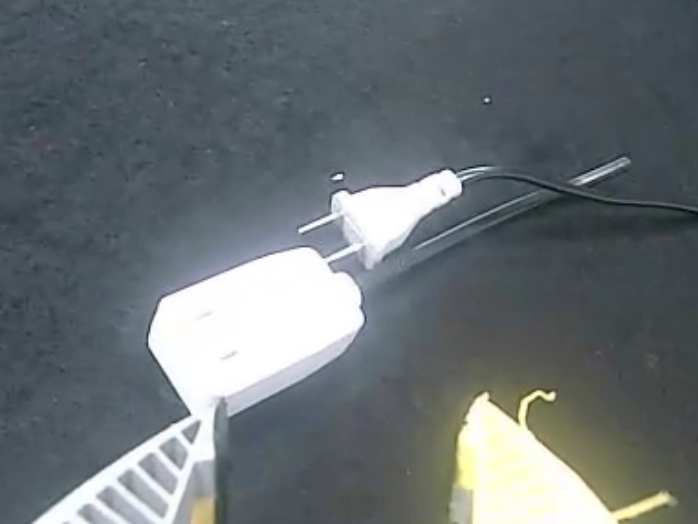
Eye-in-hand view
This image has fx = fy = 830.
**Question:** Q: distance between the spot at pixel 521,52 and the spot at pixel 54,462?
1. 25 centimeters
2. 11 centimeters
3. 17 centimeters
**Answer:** 1

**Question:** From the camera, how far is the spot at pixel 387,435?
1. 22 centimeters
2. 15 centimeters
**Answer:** 1

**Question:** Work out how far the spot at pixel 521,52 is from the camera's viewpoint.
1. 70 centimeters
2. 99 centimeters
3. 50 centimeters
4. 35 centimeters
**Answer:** 4

